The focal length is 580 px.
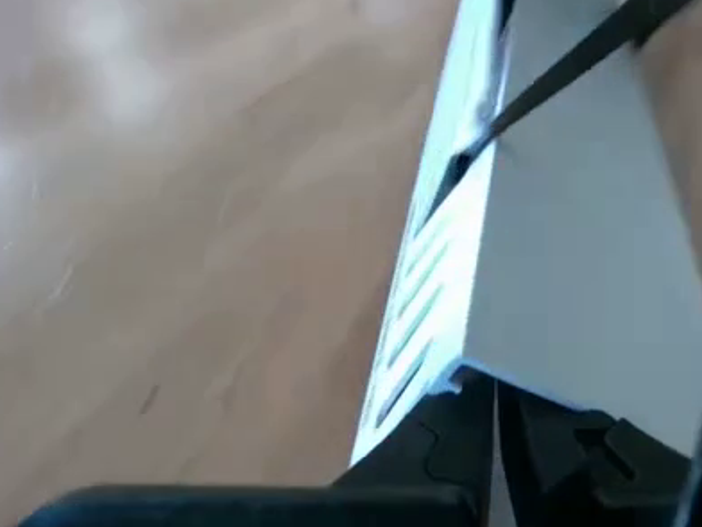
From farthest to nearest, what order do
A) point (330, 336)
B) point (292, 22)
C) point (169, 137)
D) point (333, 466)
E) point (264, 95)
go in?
point (292, 22), point (264, 95), point (169, 137), point (330, 336), point (333, 466)

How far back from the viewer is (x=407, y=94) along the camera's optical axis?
0.299 m

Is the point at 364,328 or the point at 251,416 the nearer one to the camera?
the point at 251,416

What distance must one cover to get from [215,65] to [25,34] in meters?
0.081

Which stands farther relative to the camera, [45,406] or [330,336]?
[330,336]

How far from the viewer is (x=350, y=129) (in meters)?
0.266

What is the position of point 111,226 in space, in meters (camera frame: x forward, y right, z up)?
(0.201, -0.076, 0.012)

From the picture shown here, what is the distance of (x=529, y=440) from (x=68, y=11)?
0.318 metres

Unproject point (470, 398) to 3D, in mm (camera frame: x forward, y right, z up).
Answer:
(78, 16, -18)

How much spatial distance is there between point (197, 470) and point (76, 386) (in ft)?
0.130

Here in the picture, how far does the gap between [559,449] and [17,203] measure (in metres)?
0.194

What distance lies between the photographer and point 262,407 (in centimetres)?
15.8

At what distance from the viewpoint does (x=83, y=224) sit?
20.0cm

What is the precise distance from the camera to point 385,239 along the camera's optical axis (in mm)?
214

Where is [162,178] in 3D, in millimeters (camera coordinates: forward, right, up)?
(223, -67, 31)

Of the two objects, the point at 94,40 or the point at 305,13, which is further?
the point at 305,13

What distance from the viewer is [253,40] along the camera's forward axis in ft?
1.034

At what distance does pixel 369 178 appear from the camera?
0.792 ft

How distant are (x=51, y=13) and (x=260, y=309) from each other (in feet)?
0.696

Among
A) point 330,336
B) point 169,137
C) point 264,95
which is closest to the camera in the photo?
point 330,336

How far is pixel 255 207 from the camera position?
218 millimetres

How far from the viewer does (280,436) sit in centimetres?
15.3

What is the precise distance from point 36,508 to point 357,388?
0.256ft
